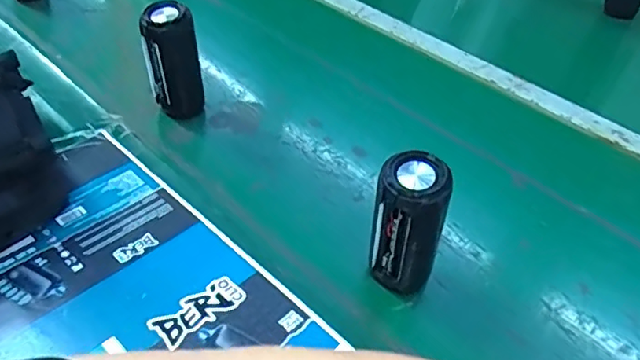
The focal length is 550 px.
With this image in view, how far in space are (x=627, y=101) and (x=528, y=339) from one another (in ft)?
2.746

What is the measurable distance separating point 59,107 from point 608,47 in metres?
1.010

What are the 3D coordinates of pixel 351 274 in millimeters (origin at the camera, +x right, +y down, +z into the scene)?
(34, 100, 585)

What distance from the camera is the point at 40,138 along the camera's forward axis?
0.532 meters

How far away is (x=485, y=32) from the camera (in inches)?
55.25

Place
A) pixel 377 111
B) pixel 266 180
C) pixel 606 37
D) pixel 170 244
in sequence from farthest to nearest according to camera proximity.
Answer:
pixel 606 37 → pixel 377 111 → pixel 266 180 → pixel 170 244

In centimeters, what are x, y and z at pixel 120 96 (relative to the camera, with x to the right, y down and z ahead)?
(-29.1, -12.2, 81.2)

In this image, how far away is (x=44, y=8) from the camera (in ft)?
3.035

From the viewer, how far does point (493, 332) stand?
1.792ft

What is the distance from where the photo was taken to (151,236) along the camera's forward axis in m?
0.567

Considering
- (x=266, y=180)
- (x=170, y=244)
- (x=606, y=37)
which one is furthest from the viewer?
(x=606, y=37)

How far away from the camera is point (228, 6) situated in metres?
1.055

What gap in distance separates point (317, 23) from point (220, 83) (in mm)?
274

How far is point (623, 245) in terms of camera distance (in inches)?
24.50

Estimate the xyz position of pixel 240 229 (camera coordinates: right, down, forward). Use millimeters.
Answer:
(-83, 52, 586)

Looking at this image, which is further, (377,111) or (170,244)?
(377,111)

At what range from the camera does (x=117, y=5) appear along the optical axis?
1016 millimetres

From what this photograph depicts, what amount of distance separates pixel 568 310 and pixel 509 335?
0.068m

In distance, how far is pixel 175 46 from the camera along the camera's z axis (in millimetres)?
658

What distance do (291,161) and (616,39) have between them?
784 millimetres

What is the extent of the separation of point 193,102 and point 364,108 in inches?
9.51

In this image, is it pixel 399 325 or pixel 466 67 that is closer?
pixel 399 325

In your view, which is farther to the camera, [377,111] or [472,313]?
[377,111]
